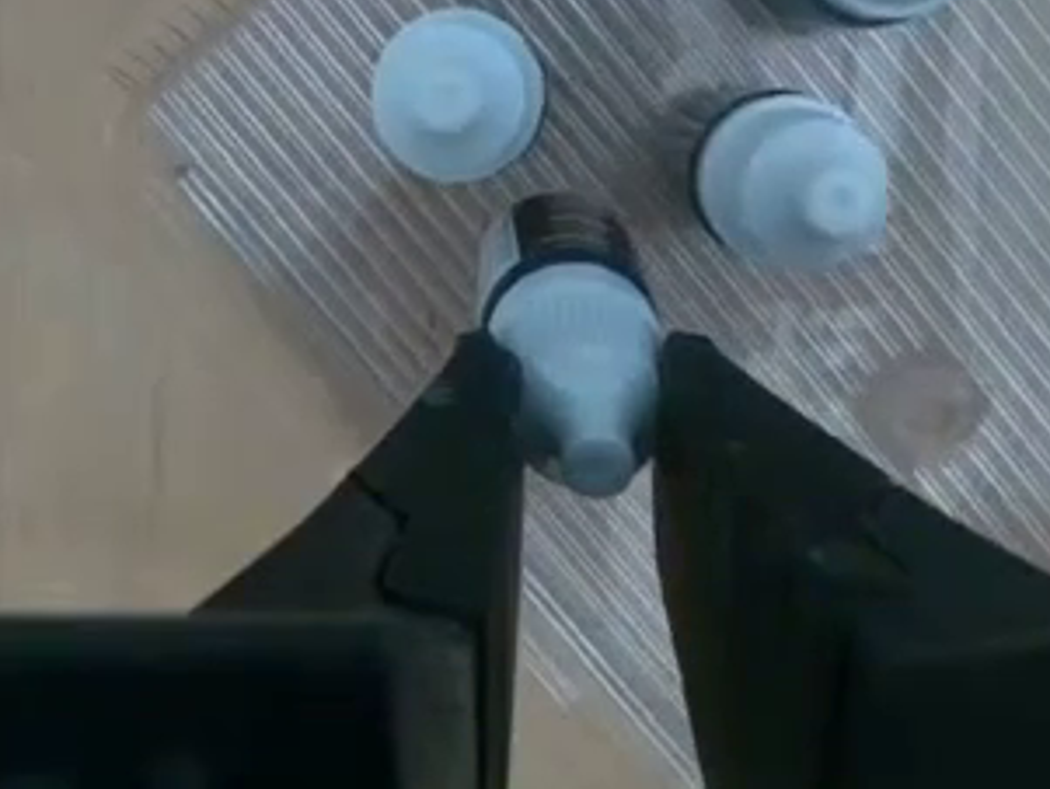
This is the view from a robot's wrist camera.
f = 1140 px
**Question:** Excluding the object nearer the right edge of the view, which one remains, the tiny white-capped bottle at (783, 165) or the white cap at (455, 71)?
**Answer:** the white cap

**Question:** If the tiny white-capped bottle at (783, 165) were shoved sideways into the white cap at (455, 71), which side of the tiny white-capped bottle at (783, 165) would take the hit, left or right, as the camera sees it?
**Answer:** left

